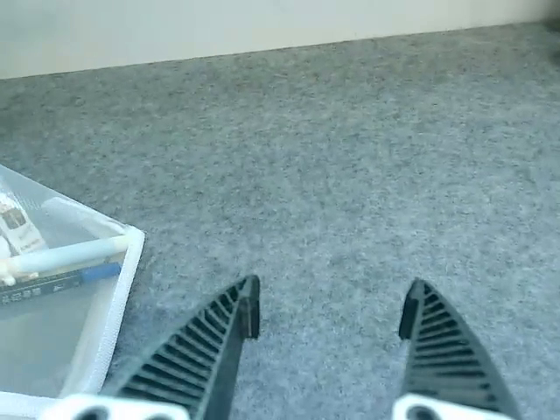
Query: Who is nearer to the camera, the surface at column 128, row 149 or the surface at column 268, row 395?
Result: surface at column 268, row 395
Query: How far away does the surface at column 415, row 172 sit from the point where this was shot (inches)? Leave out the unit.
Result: 12
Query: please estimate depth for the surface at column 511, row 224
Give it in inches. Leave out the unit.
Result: 10
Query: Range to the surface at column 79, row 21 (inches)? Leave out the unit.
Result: 16
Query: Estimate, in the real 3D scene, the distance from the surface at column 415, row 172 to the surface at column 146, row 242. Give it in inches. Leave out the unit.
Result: 8
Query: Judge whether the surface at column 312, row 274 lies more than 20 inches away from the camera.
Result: Nope
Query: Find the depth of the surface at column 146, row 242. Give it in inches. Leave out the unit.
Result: 11
